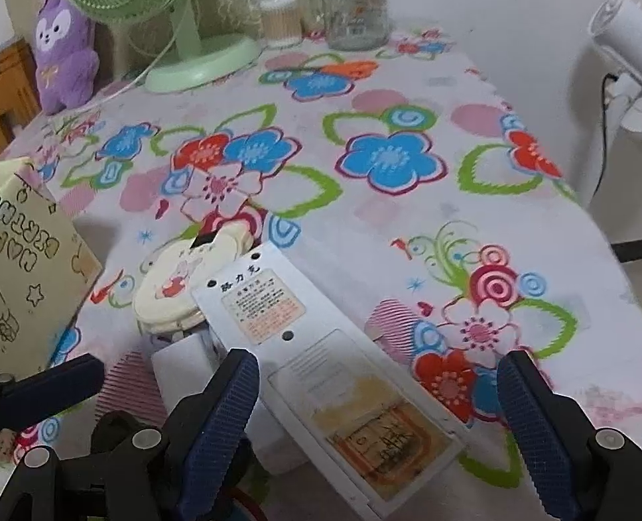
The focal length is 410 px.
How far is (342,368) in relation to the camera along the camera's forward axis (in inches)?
5.27

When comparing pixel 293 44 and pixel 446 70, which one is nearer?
pixel 446 70

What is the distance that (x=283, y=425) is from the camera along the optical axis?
12.4cm

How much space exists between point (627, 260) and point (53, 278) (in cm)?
136.8

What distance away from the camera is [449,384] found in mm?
169

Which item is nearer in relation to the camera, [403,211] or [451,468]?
[451,468]

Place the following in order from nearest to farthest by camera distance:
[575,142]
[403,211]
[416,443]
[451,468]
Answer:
[416,443]
[451,468]
[403,211]
[575,142]

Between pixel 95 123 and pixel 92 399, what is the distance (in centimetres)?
40.9

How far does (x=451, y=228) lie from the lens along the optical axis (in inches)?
9.28

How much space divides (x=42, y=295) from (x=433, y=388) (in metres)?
0.218

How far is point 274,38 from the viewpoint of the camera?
52.0 centimetres

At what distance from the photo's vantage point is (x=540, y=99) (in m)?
0.647

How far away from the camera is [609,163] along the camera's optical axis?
0.754 meters

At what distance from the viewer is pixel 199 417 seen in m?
0.087

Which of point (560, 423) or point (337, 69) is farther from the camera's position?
point (337, 69)

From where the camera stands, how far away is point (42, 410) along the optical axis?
0.386 ft

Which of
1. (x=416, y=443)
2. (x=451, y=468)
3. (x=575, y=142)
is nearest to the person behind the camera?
(x=416, y=443)

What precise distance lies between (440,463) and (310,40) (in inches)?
22.71

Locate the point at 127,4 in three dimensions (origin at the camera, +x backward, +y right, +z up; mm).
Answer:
(-369, -238, 290)

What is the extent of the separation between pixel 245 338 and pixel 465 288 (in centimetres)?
11.9

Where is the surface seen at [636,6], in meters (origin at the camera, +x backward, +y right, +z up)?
(-0.366, 0.436, 0.370)

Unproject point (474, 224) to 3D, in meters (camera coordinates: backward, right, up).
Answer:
(-0.235, 0.093, 0.022)

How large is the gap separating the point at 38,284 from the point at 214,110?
27.6 centimetres
